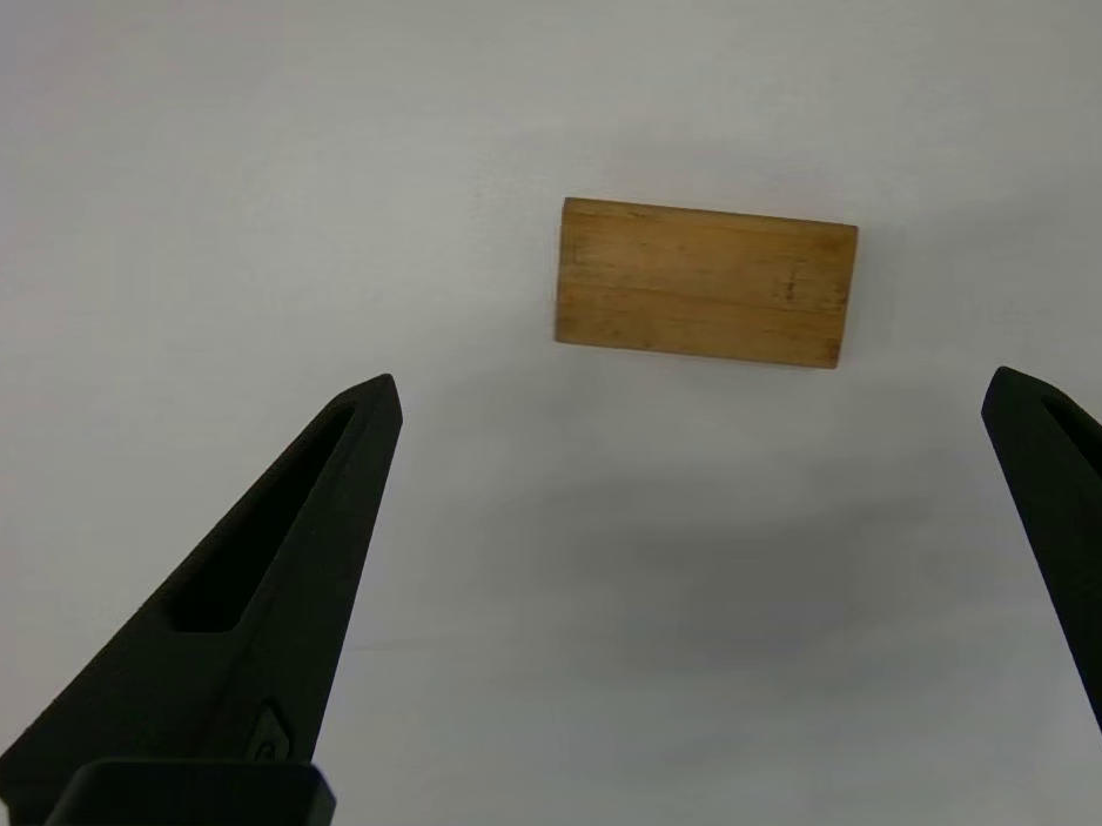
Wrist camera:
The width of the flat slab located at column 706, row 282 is 33 millimetres.
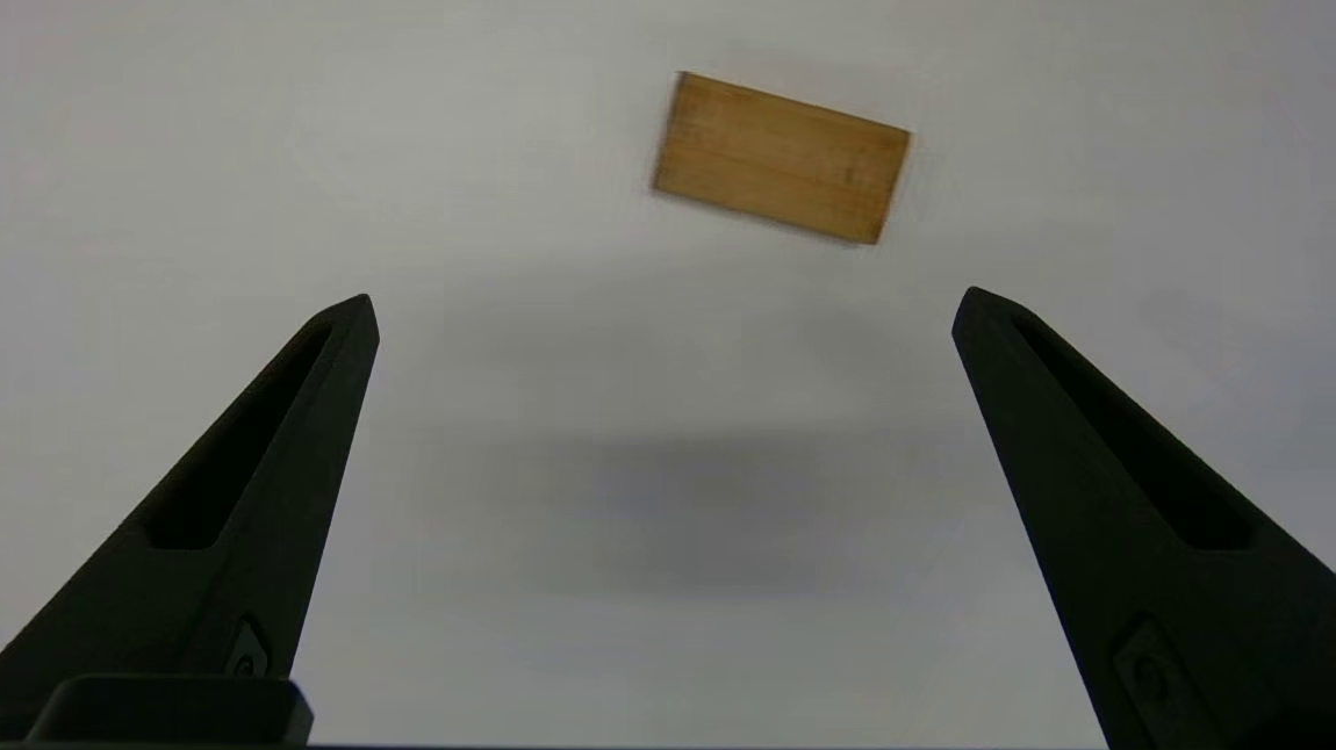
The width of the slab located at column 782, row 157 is 32 millimetres.
